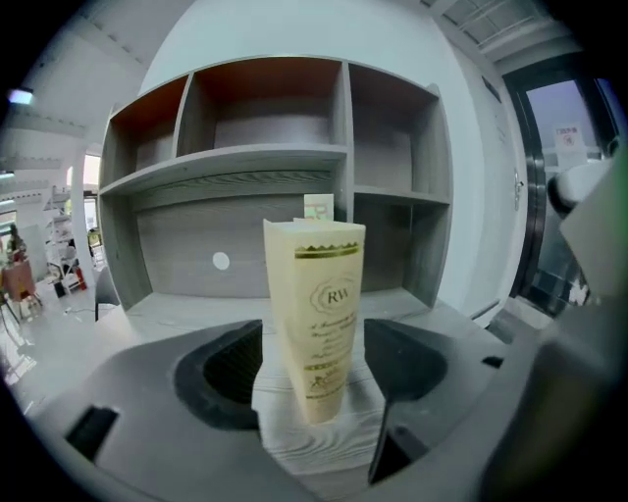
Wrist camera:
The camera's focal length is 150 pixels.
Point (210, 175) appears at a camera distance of 11.1 in.
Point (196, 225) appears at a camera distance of 12.9 in.
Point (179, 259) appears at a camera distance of 13.3 in.
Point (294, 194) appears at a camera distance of 13.5 in.
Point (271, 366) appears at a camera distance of 7.8 in.
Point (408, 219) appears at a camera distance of 15.5 in.
